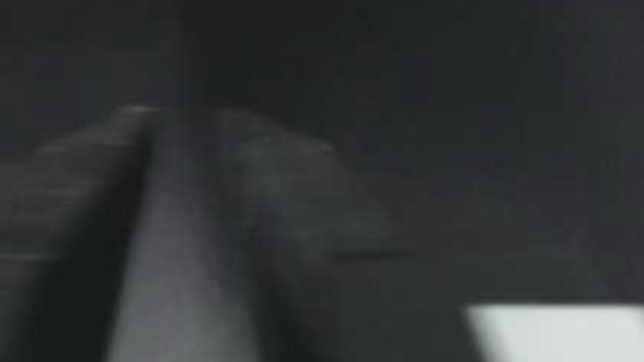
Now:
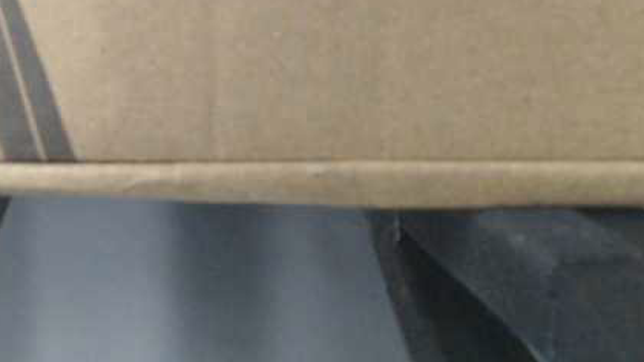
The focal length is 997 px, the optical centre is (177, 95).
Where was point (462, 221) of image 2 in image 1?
on the gripper
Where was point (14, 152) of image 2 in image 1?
moved
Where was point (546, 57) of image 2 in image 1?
out of view
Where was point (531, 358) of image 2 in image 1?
on the gripper
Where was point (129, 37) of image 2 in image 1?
out of view
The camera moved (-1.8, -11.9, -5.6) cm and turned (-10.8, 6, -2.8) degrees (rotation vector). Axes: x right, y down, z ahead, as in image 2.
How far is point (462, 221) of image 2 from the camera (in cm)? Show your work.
Same point in image 1: it moves with the camera, so can't triangulate
Estimated depth ~ 10.6 cm
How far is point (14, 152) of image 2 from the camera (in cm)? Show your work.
Same point in image 1: it moved, so can't triangulate
Estimated depth ~ 9.6 cm
